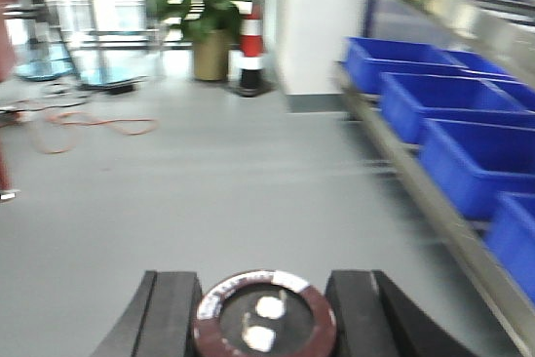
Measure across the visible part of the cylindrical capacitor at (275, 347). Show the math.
Physical span ≈ 2.8 cm
Edge pixels: (196, 347), (333, 347)
Span in pixels = 333 − 196 = 137 px
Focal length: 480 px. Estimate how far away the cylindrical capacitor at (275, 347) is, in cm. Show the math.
Depth = focal length × physical span / span in pixels = 480 × 2.8 / 137 = 9.8 cm
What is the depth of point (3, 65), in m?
1.888
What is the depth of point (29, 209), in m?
1.886
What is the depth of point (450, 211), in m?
1.413
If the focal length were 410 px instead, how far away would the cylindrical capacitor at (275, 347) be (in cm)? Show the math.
Depth = focal length × physical span / span in pixels = 410 × 2.8 / 137 = 8.4 cm
